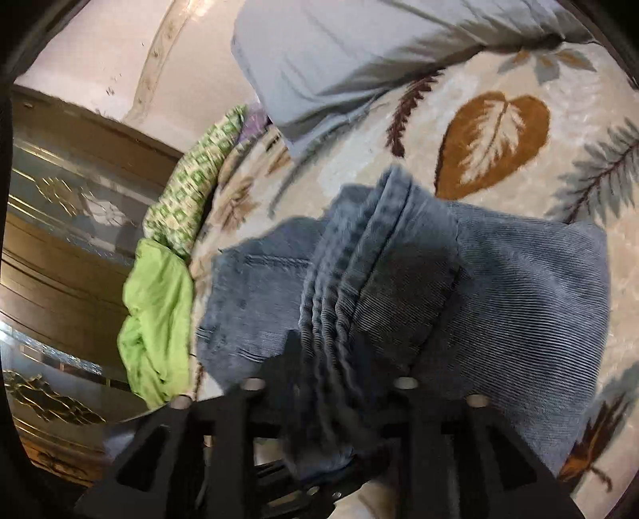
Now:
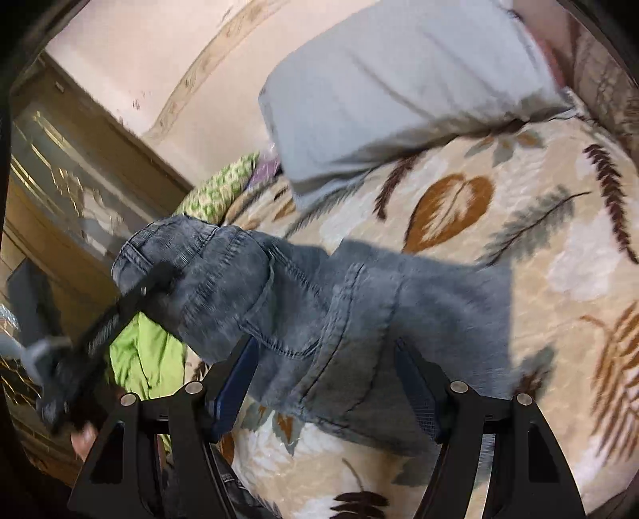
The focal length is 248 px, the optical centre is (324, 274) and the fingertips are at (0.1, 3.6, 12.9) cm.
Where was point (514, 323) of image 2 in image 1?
[608, 323]
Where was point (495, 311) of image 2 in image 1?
[597, 300]
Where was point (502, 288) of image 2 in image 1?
[603, 262]
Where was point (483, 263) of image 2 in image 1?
[558, 219]
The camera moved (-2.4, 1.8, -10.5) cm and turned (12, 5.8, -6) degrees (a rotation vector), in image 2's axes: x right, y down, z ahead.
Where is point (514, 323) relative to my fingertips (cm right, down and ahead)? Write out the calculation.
Same point in image 1: (608, 323)
Lens distortion: too large to triangulate
Estimated depth: about 18.5 cm
Right of the camera: about 18.6 cm
Down from the camera: about 4.9 cm
From the fingertips = (right, down, depth) - fingertips = (18.6, 4.9, 18.5) - (0.1, 3.6, 12.9) = (18.5, 1.3, 5.6) cm
Between the fingers? no
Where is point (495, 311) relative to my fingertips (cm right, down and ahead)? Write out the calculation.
Same point in image 1: (597, 300)
Lens distortion: too large to triangulate
Estimated depth: about 19.5 cm
Right of the camera: about 16.5 cm
Down from the camera: about 3.6 cm
From the fingertips = (right, down, depth) - fingertips = (16.5, 3.6, 19.5) - (0.1, 3.6, 12.9) = (16.4, 0.0, 6.6) cm
Between the fingers? no
